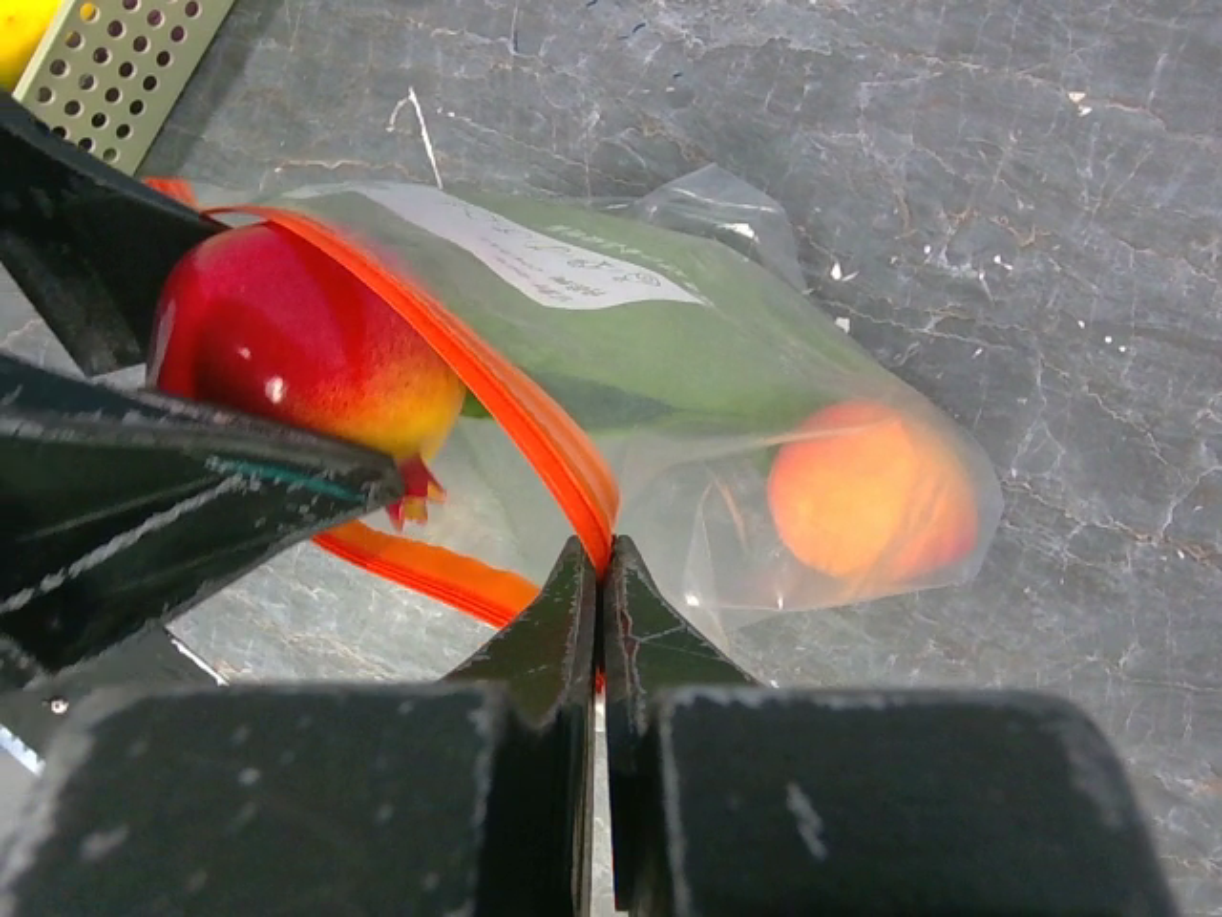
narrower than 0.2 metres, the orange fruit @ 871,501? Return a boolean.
True
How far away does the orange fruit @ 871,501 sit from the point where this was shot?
Approximately 0.341 metres
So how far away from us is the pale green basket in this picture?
Approximately 0.368 metres
